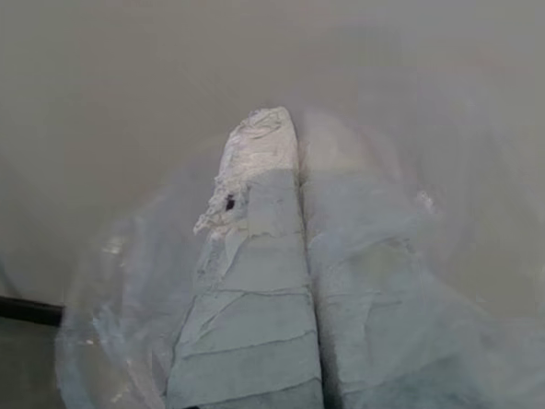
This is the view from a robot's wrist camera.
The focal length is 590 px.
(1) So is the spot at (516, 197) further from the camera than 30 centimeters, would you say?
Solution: Yes.
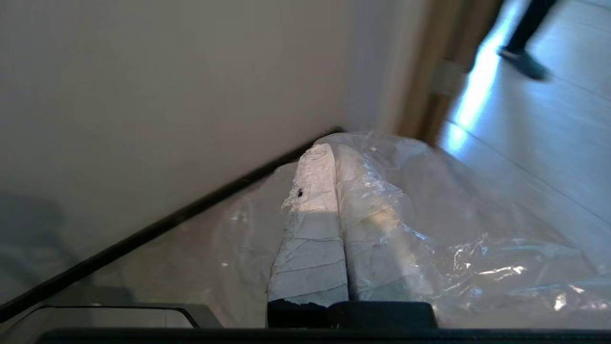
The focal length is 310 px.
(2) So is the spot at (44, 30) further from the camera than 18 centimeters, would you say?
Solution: Yes.
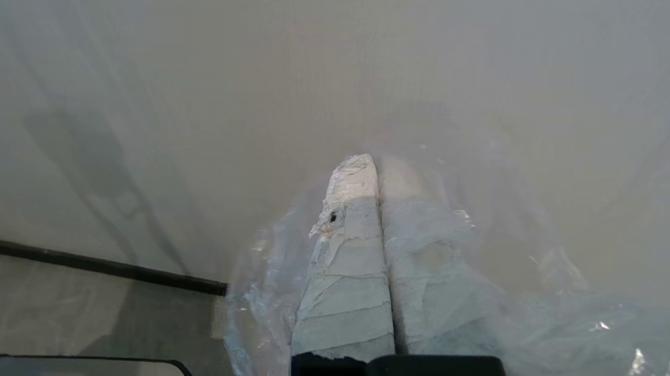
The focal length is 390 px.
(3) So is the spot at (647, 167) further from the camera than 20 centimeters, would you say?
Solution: Yes.
